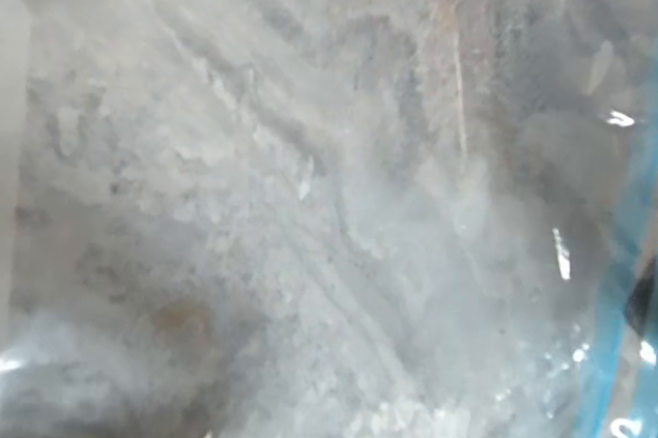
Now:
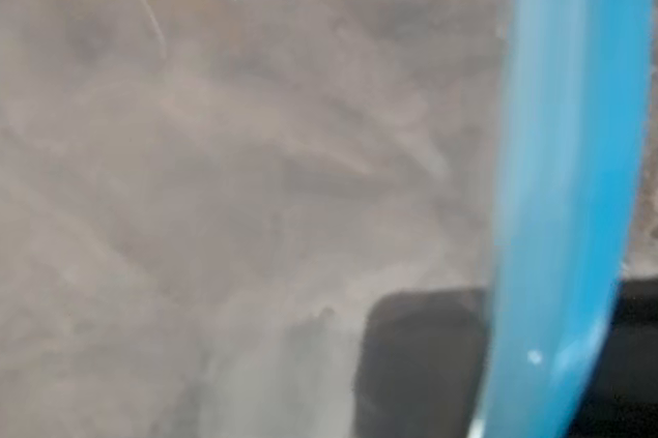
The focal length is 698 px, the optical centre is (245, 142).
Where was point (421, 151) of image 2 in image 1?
[589, 279]
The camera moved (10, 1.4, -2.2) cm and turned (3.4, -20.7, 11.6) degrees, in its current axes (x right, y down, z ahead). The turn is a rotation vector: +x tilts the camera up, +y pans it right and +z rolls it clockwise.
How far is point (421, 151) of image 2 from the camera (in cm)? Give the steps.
Same point in image 1: (589, 279)
Lens distortion: small, but non-square pixels can throw off triangulation
Estimated depth ≈ 14.3 cm
